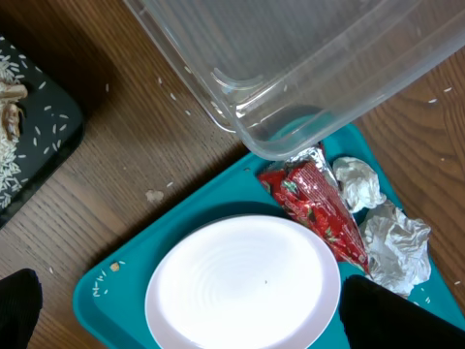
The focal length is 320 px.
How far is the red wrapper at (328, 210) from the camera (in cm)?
26.0
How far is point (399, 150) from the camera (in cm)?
28.5
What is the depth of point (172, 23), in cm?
23.1
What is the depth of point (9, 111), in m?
0.23
